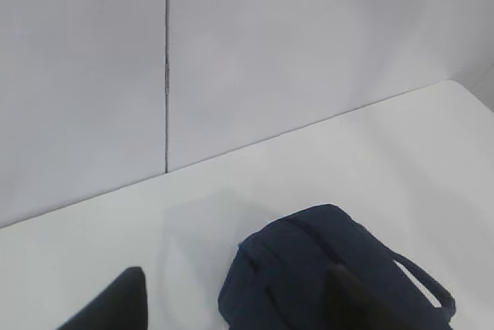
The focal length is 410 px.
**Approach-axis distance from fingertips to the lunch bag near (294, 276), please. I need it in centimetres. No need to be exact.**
Close to 24 centimetres.

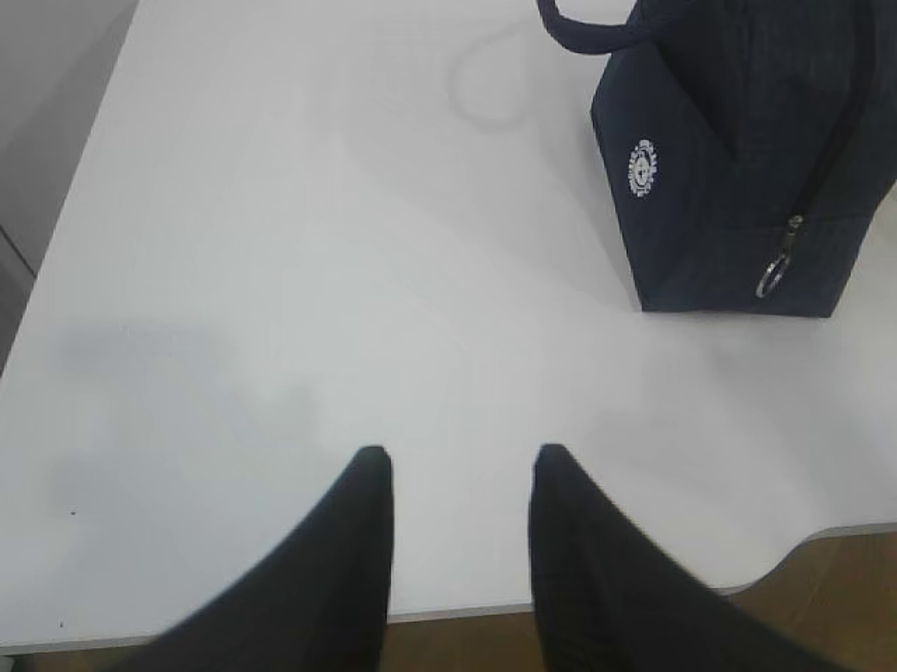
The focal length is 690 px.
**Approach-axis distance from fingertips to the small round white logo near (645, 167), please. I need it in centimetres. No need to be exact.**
Close to 32 centimetres.

